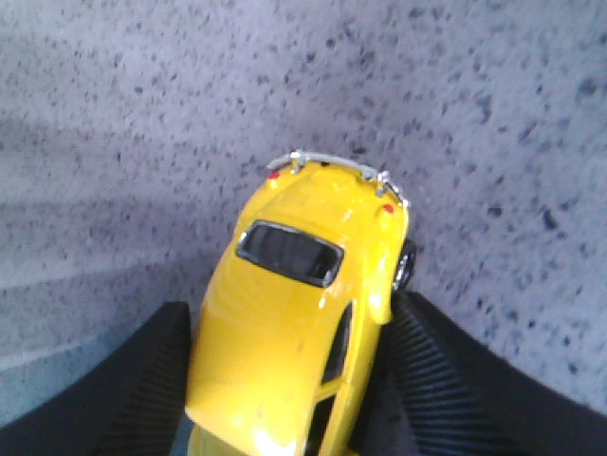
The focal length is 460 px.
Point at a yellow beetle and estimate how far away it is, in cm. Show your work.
Position in the image: (315, 260)
Endpoints: (208, 288), (377, 342)
Apparent size = √((377 − 208)² + (342 − 288)²) = 177 px
Real size ≈ 4.1 cm
Distance = focal length × real size / apparent size = 460 × 4.1 / 177 = 10.7 cm
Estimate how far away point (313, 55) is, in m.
0.138
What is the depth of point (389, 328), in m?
0.115
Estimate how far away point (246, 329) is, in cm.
10.0
